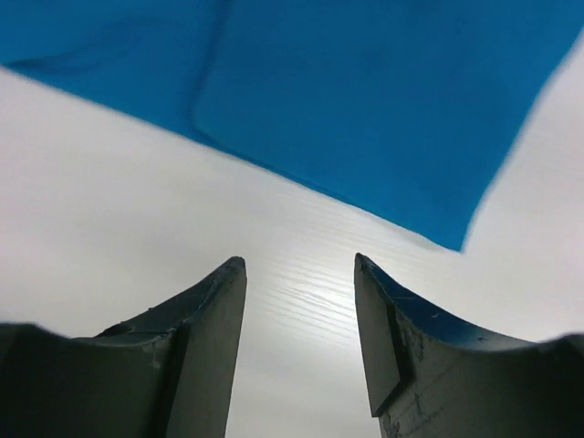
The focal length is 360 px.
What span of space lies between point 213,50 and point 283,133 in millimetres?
68

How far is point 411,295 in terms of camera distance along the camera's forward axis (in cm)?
10.0

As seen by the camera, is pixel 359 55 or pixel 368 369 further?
pixel 359 55

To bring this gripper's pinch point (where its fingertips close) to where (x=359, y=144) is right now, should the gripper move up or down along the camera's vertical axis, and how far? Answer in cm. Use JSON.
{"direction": "up", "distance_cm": 6.9}

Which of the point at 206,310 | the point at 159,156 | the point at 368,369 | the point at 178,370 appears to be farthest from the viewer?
the point at 159,156

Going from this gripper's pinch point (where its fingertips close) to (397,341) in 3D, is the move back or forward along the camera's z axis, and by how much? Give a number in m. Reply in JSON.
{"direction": "back", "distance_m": 0.070}

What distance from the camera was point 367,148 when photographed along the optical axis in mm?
237

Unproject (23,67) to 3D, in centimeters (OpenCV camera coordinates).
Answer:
(-18.2, -10.2, 23.5)

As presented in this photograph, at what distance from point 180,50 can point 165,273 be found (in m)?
0.156

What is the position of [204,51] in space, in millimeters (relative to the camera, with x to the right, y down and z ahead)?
(-59, -108, 227)

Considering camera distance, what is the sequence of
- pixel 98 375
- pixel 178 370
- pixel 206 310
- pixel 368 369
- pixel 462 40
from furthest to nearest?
pixel 462 40 > pixel 368 369 > pixel 206 310 > pixel 178 370 > pixel 98 375

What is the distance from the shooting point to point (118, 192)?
255mm

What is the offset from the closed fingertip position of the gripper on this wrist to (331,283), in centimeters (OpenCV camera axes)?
(2.5, 2.8, 11.5)

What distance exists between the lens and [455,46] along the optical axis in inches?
8.62

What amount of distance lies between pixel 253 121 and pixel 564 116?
205 millimetres

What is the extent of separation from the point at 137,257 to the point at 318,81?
7.14 inches

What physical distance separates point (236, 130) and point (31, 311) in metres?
0.220

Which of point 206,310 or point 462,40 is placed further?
point 462,40

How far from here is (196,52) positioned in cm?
22.7

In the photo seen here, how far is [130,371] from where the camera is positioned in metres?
0.050

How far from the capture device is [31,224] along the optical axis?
264 millimetres

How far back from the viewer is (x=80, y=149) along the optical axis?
0.250 m

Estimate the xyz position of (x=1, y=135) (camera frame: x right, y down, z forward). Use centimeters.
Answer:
(-20.9, -6.0, 25.0)

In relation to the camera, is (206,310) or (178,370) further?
(206,310)

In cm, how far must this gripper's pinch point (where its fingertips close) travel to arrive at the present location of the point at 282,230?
10.9

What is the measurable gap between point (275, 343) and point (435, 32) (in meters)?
0.243

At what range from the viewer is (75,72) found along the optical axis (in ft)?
0.770
